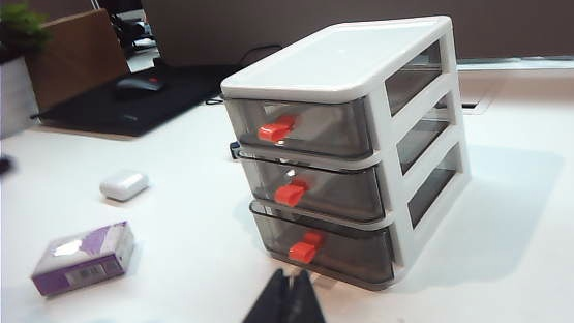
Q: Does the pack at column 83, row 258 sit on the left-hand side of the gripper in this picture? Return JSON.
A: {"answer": true}
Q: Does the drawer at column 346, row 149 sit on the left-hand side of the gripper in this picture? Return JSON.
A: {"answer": false}
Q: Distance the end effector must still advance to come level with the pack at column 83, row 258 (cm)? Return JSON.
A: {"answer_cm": 21.7}
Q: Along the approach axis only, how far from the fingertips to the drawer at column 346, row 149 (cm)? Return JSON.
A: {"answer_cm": 18.7}
